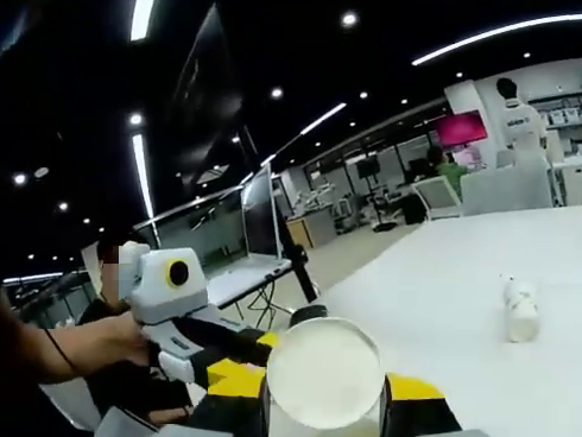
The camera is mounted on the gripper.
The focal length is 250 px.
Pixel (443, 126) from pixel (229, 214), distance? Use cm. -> The vector from pixel (443, 126) to pixel (229, 214) has a length of 481 cm.
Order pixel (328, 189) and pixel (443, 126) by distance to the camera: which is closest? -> Depth-wise, of pixel (328, 189) and pixel (443, 126), the nearer is pixel (443, 126).
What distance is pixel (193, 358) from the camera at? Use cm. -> Pixel (193, 358) is at a depth of 16 cm.
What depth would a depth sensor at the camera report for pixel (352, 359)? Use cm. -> The image puts pixel (352, 359) at a depth of 10 cm.
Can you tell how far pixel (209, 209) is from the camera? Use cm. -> Pixel (209, 209) is at a depth of 572 cm.
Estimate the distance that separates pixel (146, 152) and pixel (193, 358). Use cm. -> In the real scene, pixel (146, 152) and pixel (193, 358) are separated by 382 cm, point to point.
